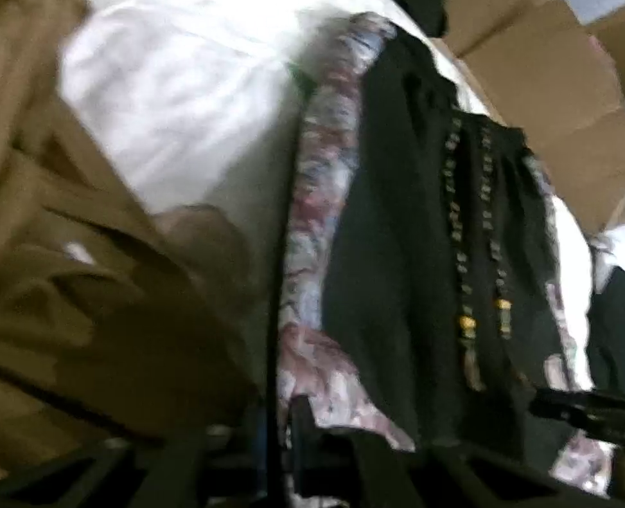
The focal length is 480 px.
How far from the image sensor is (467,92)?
1.935ft

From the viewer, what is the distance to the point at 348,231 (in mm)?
315

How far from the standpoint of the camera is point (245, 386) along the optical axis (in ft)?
0.724

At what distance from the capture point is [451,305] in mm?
386

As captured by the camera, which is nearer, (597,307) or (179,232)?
(179,232)

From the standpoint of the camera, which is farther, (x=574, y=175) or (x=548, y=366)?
(x=574, y=175)

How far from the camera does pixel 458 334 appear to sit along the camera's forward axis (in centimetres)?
38.1

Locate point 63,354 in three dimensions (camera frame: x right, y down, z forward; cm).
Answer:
(-9.8, 3.9, 17.0)

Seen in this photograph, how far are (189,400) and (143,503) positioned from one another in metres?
0.136

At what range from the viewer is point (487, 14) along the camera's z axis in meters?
0.645

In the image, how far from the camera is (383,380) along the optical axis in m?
0.296

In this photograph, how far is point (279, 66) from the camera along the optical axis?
0.337 metres

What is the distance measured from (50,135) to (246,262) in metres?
0.119

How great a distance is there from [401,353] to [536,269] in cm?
30.1

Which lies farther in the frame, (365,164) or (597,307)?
(597,307)

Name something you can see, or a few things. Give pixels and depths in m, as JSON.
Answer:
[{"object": "shorts", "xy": [406, 241], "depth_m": 0.357}]

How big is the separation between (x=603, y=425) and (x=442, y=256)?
0.203 metres

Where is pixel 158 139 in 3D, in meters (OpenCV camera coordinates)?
(-0.079, -0.061, 0.238)
